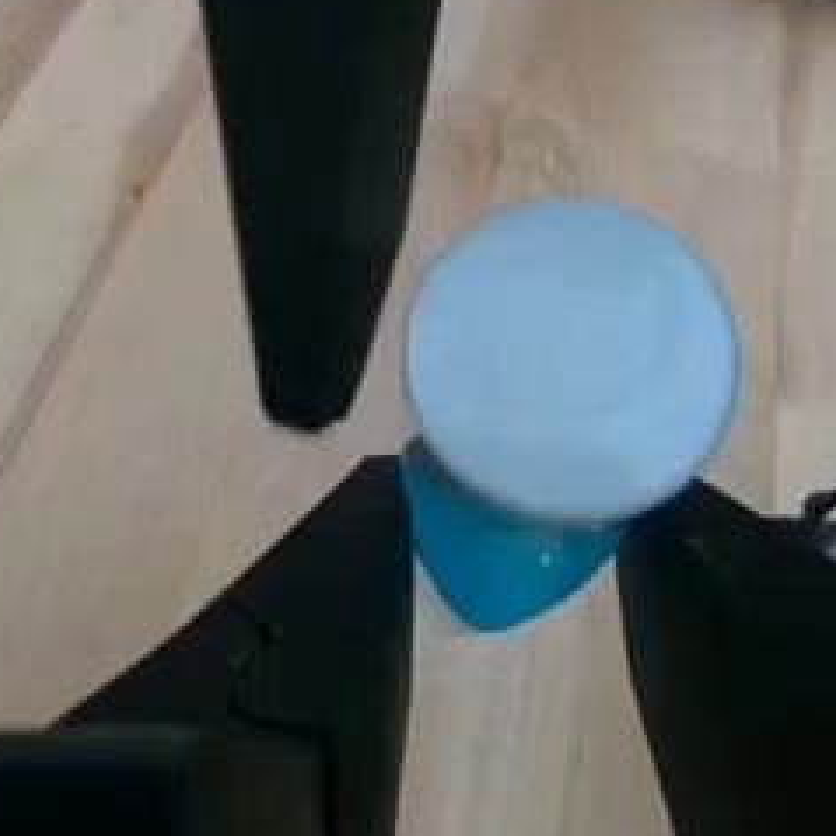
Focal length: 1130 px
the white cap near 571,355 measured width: 2.1 cm.
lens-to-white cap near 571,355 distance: 7.3 cm.
